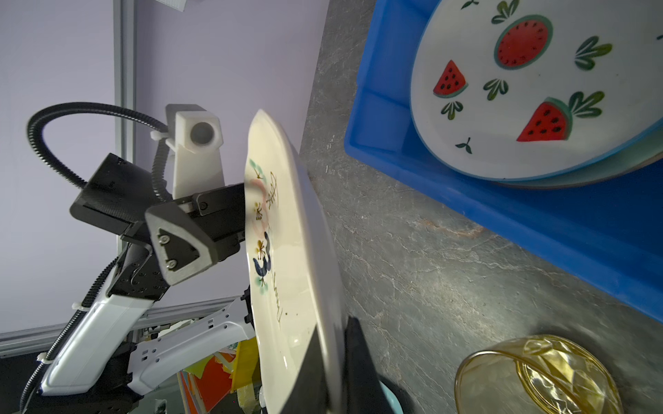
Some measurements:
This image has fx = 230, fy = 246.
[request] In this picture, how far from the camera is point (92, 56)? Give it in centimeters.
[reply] 44.0
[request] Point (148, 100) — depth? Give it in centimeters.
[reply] 50.4
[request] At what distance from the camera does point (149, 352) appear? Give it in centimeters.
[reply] 39.3
